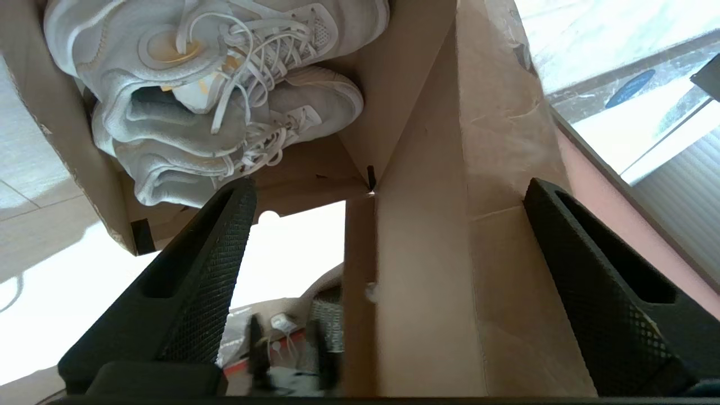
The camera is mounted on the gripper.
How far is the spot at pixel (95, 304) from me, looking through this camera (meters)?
About 0.614 meters.
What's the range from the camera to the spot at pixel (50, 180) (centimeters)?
Maybe 38.6 centimeters.
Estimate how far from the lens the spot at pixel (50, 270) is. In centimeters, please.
It's about 49.4 centimeters away.
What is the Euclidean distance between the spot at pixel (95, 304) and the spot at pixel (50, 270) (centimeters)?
The distance is about 14.6 centimeters.
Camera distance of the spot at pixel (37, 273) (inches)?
Estimated at 19.2 inches.
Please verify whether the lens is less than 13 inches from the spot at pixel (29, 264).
Nope
